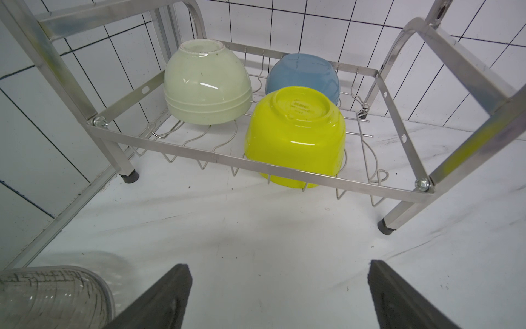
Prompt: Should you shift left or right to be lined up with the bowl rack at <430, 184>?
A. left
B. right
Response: B.

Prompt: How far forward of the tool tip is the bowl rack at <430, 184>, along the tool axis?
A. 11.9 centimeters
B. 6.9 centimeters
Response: B.

